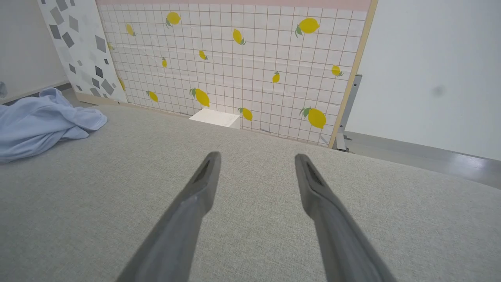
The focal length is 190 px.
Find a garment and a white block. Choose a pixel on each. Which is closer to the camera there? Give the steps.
Garment: pixel (40, 120), depth ~ 33.3 cm
White block: pixel (221, 118), depth ~ 97.1 cm
Comparison: 33.3 < 97.1
Closer: garment
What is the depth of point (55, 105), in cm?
33.7
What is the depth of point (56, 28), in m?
1.126
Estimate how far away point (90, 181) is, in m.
0.282
